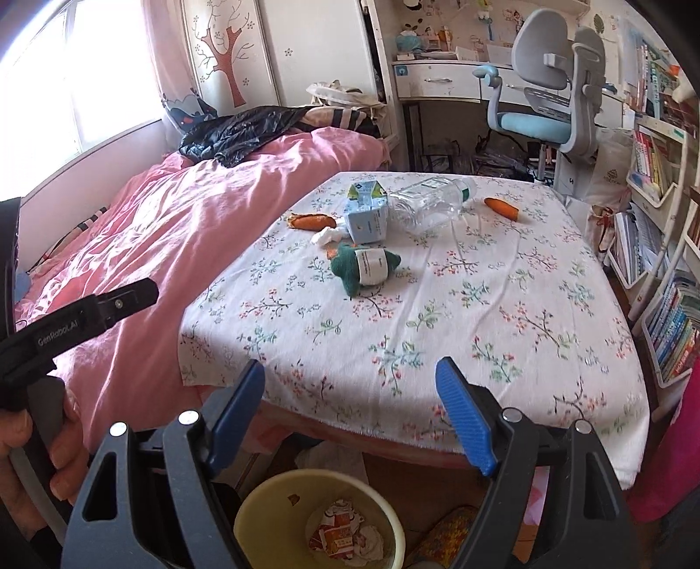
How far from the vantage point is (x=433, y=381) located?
0.185 m

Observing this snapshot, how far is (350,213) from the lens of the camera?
1.042 ft

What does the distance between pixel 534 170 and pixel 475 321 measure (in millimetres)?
1546

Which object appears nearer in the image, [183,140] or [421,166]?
[183,140]

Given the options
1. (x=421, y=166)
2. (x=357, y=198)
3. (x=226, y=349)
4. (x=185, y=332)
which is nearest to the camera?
(x=226, y=349)

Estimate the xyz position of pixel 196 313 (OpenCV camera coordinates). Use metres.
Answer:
(-0.186, 0.023, 0.287)

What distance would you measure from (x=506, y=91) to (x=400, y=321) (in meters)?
1.329

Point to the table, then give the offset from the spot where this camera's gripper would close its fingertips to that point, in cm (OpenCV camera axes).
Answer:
(438,315), offset (7.9, -1.7, 10.7)

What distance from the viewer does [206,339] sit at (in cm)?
26.3

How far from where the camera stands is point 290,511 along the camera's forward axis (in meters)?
0.345

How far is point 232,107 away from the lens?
1.288 metres

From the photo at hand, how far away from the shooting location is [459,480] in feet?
1.398

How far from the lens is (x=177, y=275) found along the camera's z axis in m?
0.317

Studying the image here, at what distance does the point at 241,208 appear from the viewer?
1.421 feet

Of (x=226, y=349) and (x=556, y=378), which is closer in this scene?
(x=556, y=378)

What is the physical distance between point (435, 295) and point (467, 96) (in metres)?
1.244

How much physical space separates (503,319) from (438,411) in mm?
107

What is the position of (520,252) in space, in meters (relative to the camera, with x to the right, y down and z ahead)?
(0.214, -0.052, 0.286)
